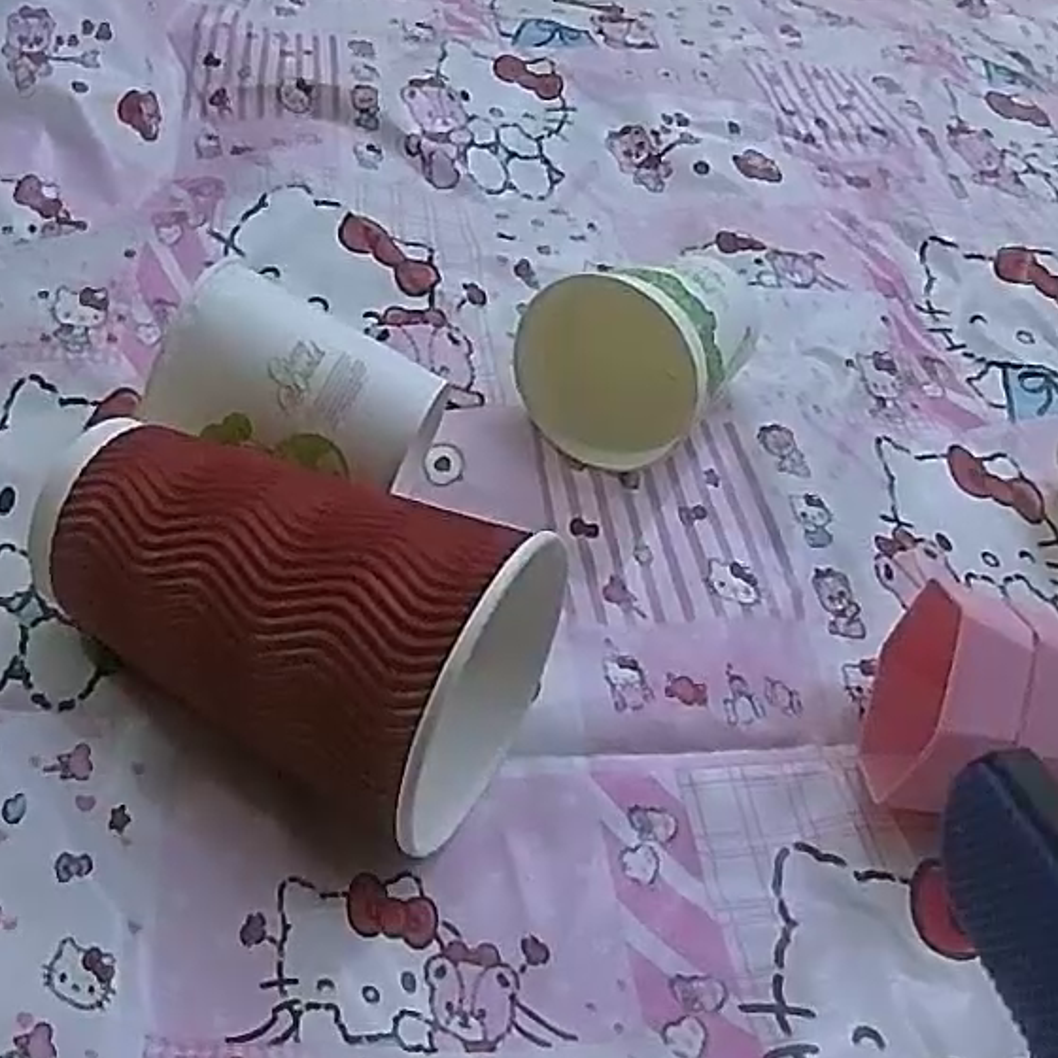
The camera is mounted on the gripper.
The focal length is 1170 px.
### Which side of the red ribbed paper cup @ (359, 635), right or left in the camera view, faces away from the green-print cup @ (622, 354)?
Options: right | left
left

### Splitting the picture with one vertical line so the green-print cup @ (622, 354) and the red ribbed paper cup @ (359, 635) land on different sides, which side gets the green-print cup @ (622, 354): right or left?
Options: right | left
right

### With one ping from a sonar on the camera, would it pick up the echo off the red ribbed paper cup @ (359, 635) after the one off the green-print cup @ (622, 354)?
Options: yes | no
no

